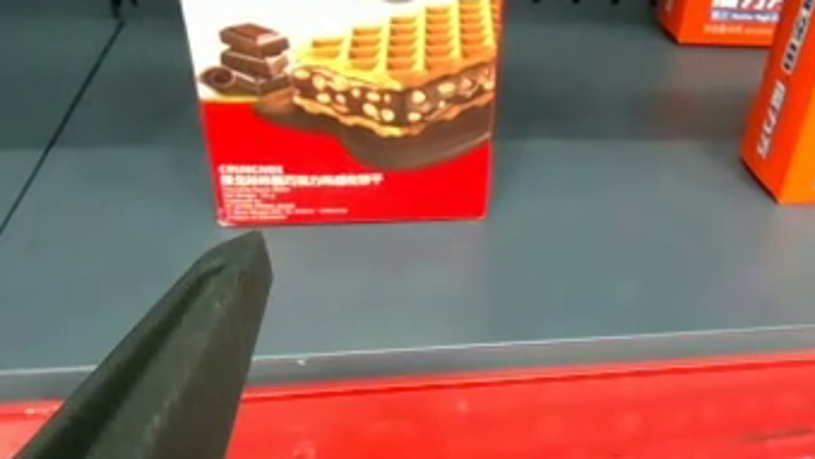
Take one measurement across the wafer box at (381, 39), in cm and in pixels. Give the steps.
True size ≈ 10.6 cm
Opposite edges: (188, 39), (501, 39)
Apparent size = 501 − 188 = 313 px
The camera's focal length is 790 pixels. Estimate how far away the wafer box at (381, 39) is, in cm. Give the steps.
Distance = focal length × true size ÷ apparent size = 790 × 10.6 ÷ 313 = 26.8 cm
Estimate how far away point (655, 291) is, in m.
0.282
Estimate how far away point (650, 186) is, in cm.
34.6
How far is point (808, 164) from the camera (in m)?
0.330
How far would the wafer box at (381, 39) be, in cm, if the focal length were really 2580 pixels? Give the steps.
Distance = focal length × true size ÷ apparent size = 2580 × 10.6 ÷ 313 = 87.4 cm
